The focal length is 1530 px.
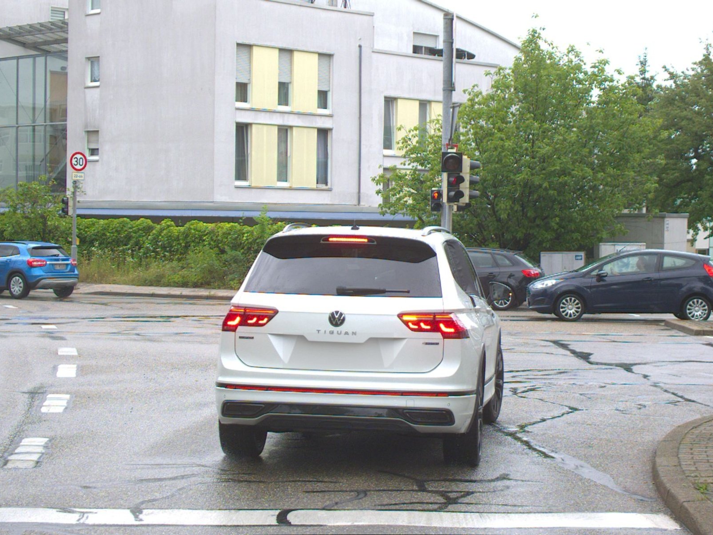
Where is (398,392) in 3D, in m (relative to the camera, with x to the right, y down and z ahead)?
(0.26, 0.77, 9.52)

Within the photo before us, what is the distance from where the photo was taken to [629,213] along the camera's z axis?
41427 millimetres

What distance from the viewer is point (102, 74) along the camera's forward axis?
58741 millimetres

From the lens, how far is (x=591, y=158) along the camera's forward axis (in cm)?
3906

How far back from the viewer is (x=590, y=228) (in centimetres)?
3985

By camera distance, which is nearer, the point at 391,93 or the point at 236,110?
the point at 236,110

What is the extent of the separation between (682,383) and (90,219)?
3479 cm

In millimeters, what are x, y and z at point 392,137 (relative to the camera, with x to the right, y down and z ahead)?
(1395, -5027, 59334)

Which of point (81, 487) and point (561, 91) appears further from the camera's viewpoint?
point (561, 91)

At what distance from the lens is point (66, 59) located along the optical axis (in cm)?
6618

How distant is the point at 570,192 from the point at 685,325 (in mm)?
10784

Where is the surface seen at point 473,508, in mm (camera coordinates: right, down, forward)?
(695, 1423, 9104)

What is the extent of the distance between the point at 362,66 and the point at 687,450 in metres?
47.6

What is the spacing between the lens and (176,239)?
47012 mm

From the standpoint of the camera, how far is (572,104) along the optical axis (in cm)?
3979

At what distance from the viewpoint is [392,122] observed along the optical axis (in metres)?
59.3

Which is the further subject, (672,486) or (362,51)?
(362,51)

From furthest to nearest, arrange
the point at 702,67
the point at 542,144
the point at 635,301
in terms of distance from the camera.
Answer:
the point at 702,67
the point at 542,144
the point at 635,301

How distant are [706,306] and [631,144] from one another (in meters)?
10.5

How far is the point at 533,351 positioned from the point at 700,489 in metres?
12.6

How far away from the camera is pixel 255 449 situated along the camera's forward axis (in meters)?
10.2

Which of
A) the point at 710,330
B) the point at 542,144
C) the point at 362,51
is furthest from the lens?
the point at 362,51

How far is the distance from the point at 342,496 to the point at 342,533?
3.21ft
